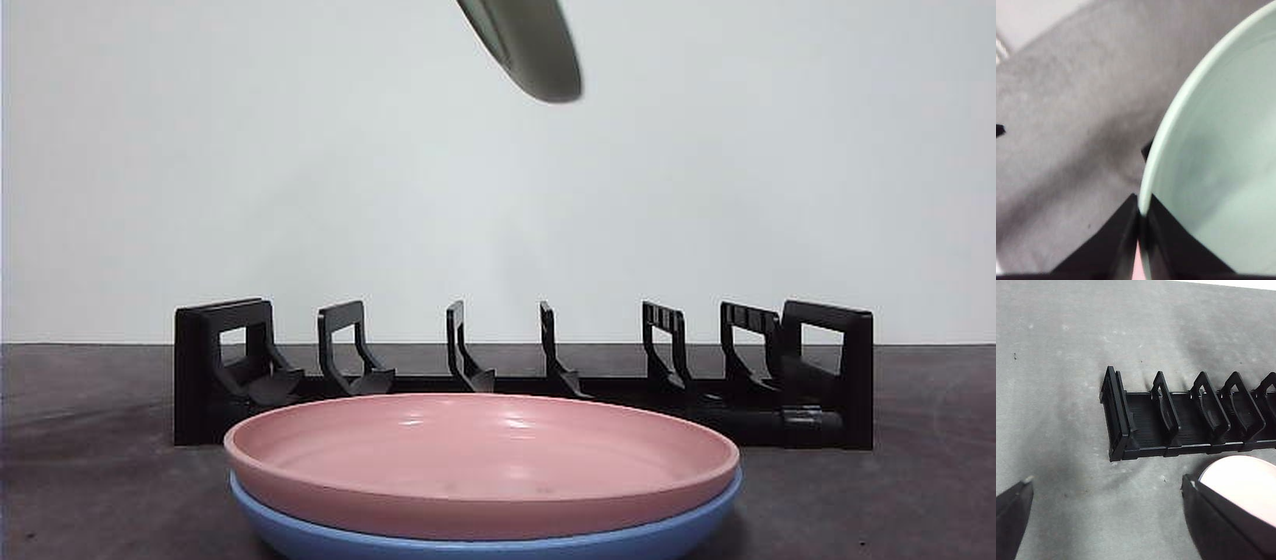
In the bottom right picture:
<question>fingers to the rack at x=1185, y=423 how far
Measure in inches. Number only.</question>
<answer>13.3</answer>
